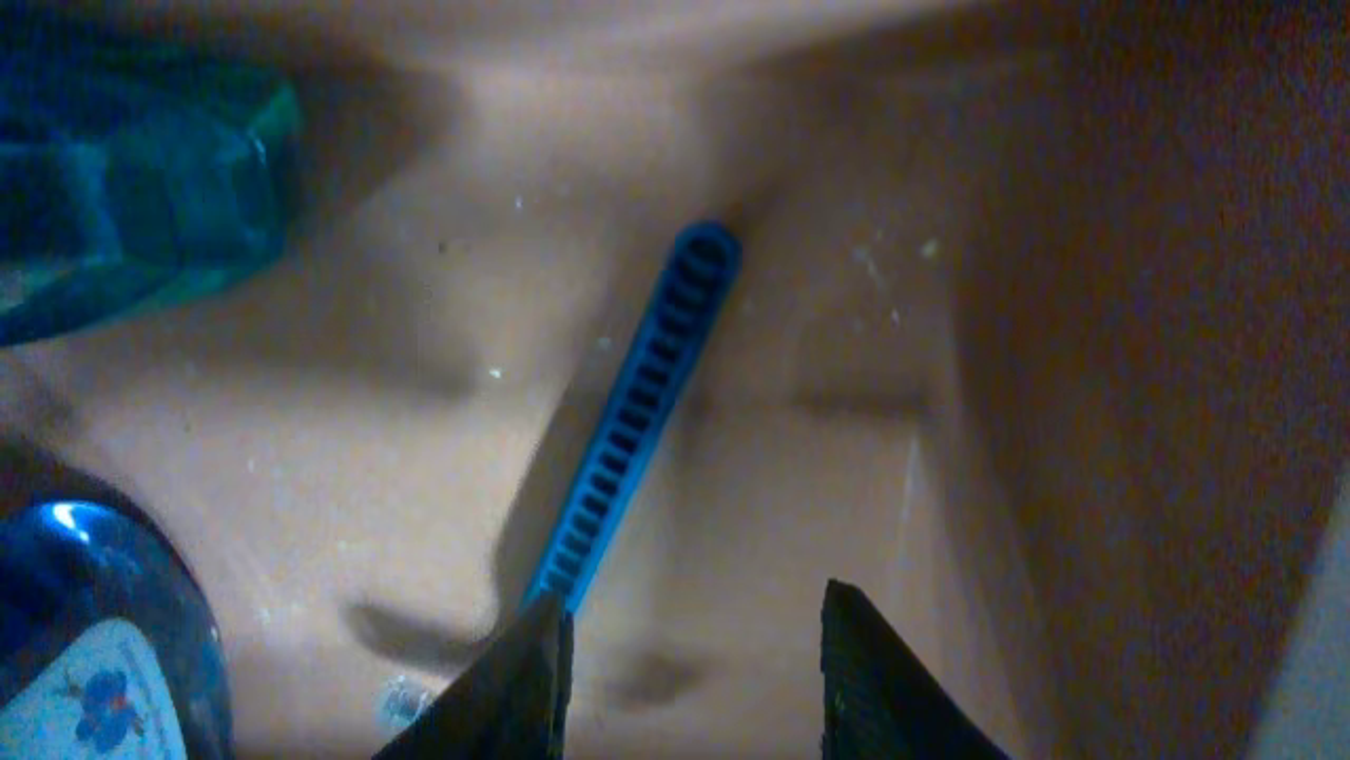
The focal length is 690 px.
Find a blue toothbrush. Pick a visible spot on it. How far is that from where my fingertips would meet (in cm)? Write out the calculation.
Where the fingertips would meet: at (667, 629), depth ≈ 9.5 cm
Blue toothbrush: at (701, 267), depth ≈ 12.1 cm
Forward = object depth − fingertip depth = 12.1 − 9.5 = 2.6 cm
Right of the fingertips ≈ 0.6 cm
Down from the fingertips ≈ -5.4 cm
Total distance = √(forward² + right² + down²) = √(2.6² + 0.6² + (-5.4)²) = 6.0 cm
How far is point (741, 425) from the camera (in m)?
0.13
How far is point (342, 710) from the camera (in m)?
0.15
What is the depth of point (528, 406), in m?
0.13
